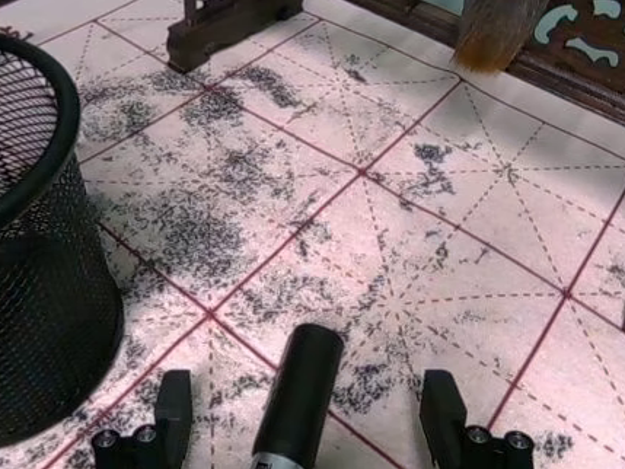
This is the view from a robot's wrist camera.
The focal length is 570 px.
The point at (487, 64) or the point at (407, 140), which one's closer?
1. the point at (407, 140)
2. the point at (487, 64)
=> 2
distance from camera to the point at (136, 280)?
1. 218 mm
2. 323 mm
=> 1
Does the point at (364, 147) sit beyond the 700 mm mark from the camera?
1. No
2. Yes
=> 1
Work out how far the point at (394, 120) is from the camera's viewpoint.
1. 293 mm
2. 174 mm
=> 1
